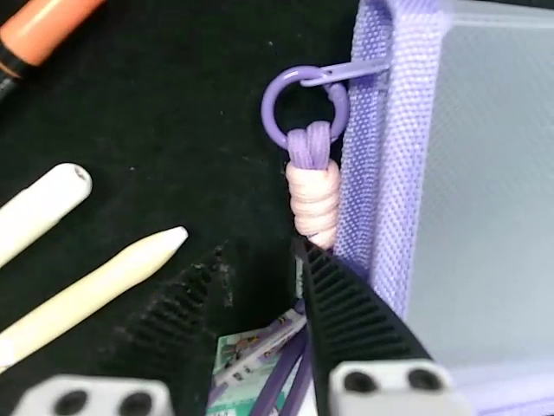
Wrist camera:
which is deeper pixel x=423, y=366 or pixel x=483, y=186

Pixel x=483, y=186

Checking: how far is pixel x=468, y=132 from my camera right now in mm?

121 mm

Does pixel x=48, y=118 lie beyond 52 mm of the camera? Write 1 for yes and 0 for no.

1

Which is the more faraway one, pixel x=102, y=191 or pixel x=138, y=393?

Pixel x=102, y=191

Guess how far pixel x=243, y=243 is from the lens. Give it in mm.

133 mm

